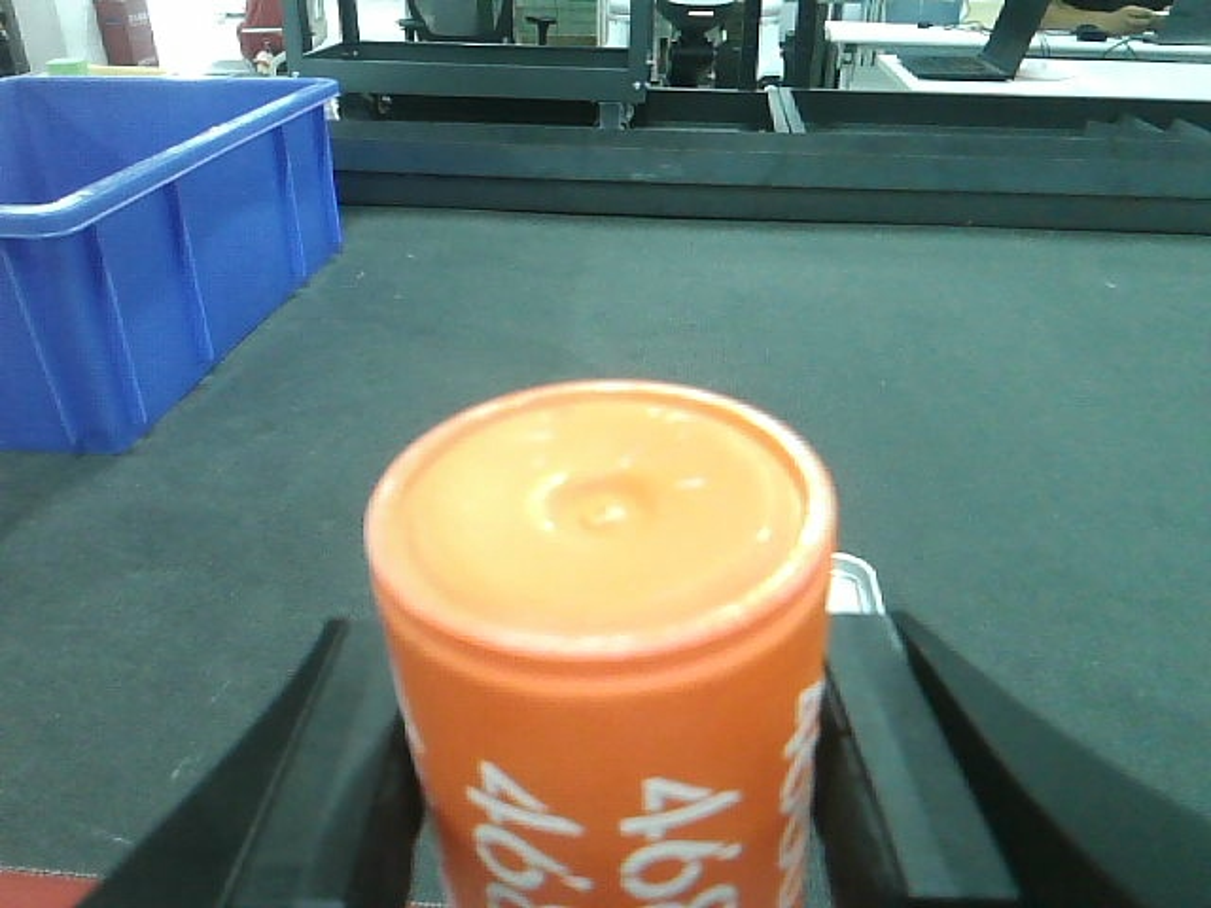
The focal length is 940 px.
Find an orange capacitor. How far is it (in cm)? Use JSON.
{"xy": [602, 627], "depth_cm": 7.5}
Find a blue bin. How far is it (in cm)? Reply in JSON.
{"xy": [133, 248], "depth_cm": 61.9}
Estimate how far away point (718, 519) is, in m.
0.086
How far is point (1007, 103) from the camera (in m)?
1.786
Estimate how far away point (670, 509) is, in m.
0.088
